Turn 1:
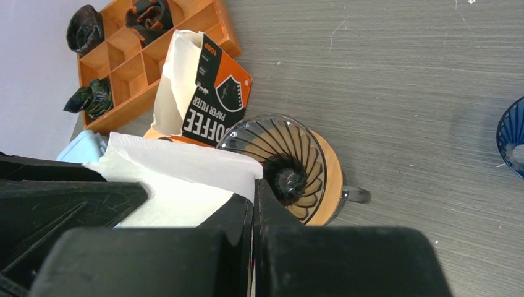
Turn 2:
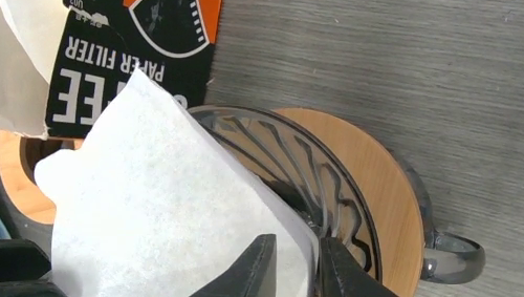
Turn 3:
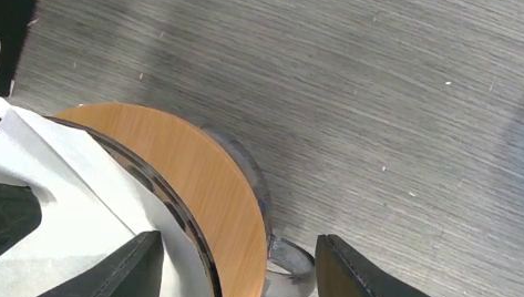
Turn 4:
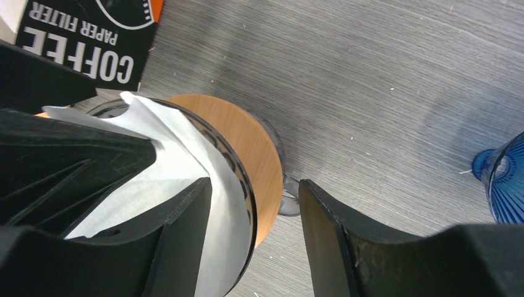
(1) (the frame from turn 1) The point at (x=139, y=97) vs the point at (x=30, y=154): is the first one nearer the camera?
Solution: Yes
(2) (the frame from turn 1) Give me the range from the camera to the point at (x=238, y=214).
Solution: Somewhere near 0.092m.
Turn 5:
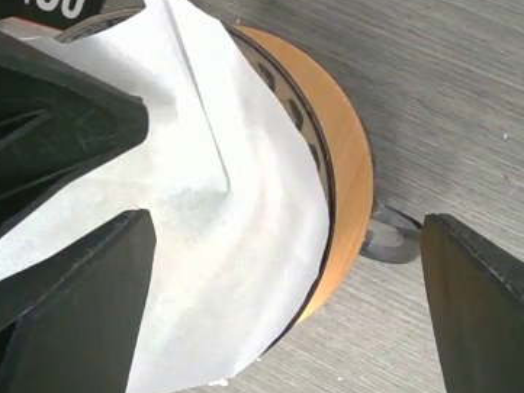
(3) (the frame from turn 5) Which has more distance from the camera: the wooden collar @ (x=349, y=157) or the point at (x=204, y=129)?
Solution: I'd go with the wooden collar @ (x=349, y=157).
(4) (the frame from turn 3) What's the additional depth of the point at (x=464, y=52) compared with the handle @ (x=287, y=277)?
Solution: About 0.060m.
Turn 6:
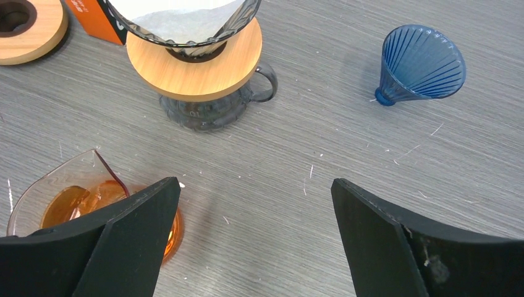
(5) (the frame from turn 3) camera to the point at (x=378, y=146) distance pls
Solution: Roughly 0.276m.
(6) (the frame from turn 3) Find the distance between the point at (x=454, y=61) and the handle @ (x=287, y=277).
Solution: It comes to 0.153m.
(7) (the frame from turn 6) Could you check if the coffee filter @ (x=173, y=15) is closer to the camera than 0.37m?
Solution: Yes
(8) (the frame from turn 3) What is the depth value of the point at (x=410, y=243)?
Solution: The camera is 0.276m from the point at (x=410, y=243).
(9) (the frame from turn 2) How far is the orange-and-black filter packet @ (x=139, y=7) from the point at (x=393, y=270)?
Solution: About 0.208m, straight-line.
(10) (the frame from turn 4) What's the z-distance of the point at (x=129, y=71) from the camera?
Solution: About 0.270m.
